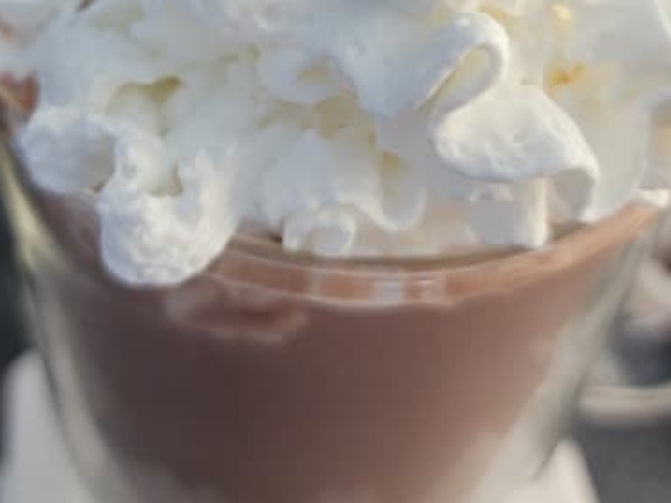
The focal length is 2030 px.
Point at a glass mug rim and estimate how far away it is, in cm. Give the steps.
Position in the image: (346, 270)
Edge pixels: (4, 189), (650, 232)
Size in the image = √((650 − 4)² + (232 − 189)²) = 647 px
True size ≈ 6.8 cm
Depth = focal length × true size / size in the image = 2030 × 6.8 / 647 = 21.3 cm
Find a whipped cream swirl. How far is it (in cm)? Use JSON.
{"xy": [422, 51], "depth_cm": 20.6}
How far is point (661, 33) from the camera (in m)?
0.208
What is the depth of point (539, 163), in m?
0.203
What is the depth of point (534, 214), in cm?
20.8
